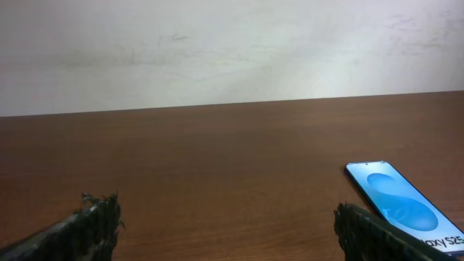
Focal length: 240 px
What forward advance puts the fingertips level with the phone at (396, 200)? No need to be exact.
Depth-wise, along the approach, the phone at (396, 200) lies in front of the fingers by 17 centimeters.
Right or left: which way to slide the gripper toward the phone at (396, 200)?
With the gripper as reference, the phone at (396, 200) sits to the right.
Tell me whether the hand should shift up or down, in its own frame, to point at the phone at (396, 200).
For pointing at the phone at (396, 200), the required vertical shift in the gripper's own frame is down.
